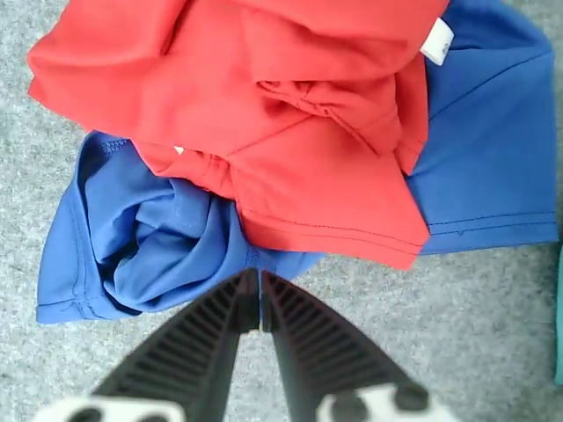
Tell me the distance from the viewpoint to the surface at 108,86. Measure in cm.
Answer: 18.6
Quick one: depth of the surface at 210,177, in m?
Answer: 0.181
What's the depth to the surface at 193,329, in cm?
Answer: 10.0
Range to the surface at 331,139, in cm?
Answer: 17.8
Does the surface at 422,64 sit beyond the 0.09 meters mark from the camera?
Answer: Yes.
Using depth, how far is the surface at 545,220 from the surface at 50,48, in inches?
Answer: 10.6
